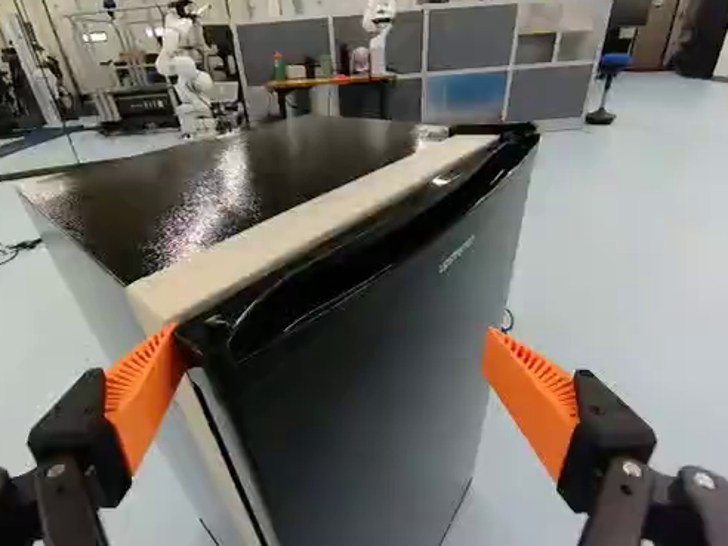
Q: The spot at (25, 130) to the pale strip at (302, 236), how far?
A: 9056 millimetres
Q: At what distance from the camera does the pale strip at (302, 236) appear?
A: 234 millimetres
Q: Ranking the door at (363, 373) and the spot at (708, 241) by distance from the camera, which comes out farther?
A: the spot at (708, 241)
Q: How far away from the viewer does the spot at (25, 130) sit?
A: 6123 millimetres
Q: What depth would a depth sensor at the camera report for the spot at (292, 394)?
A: 213 millimetres
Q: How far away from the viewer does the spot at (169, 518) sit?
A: 825 millimetres
